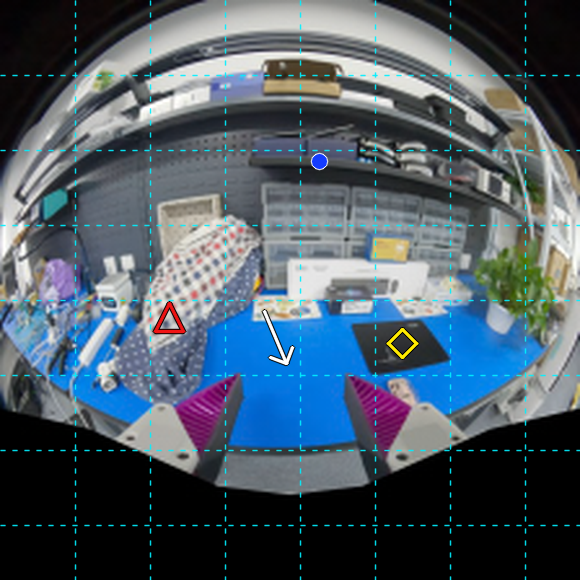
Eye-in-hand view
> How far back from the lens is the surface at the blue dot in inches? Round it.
20in
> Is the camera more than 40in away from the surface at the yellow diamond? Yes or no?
no
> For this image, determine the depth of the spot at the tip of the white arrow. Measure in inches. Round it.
21in
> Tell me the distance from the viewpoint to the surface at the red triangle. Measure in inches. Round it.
21in
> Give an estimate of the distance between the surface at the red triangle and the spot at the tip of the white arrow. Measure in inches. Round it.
13in
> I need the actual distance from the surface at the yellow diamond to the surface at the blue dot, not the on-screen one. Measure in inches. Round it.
21in
